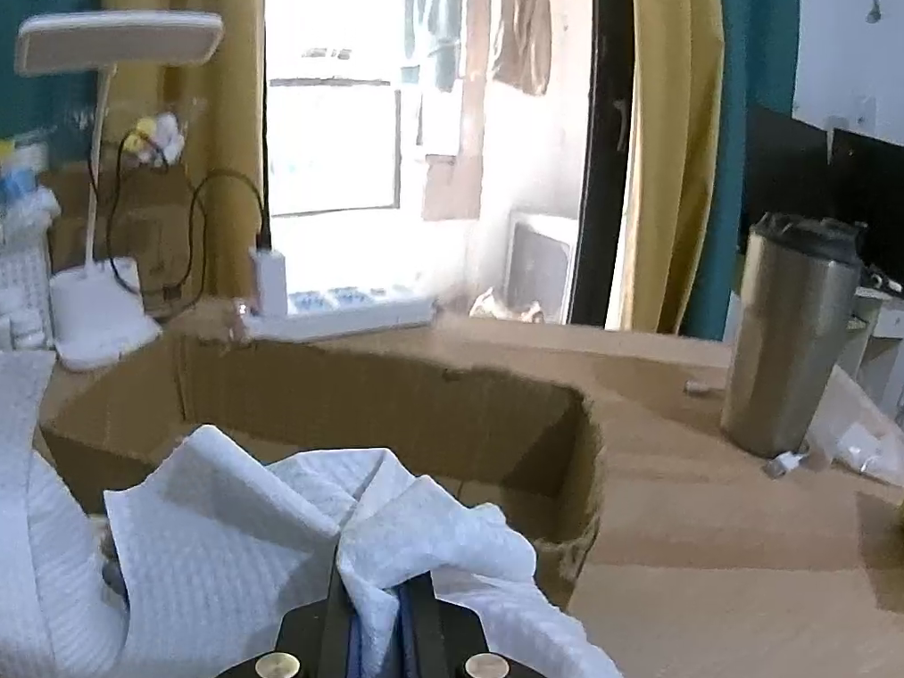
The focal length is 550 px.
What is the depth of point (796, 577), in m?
0.228
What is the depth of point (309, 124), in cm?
212.0
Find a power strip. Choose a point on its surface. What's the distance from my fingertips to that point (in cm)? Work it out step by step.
Where the fingertips would meet: pixel (380, 566), depth ≈ 12.9 cm
Power strip: pixel (317, 312), depth ≈ 50.0 cm
Forward = object depth − fingertip depth = 50.0 − 12.9 = 37.1 cm
Right of the fingertips ≈ -5.5 cm
Down from the fingertips ≈ -13.1 cm
Distance = √(forward² + right² + down²) = √(37.1² + (-5.5)² + (-13.1)²) = 39.7 cm
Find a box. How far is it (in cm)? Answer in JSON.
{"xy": [510, 441], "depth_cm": 29.6}
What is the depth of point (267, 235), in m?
0.475
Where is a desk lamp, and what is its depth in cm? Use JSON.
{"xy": [98, 316], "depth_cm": 47.2}
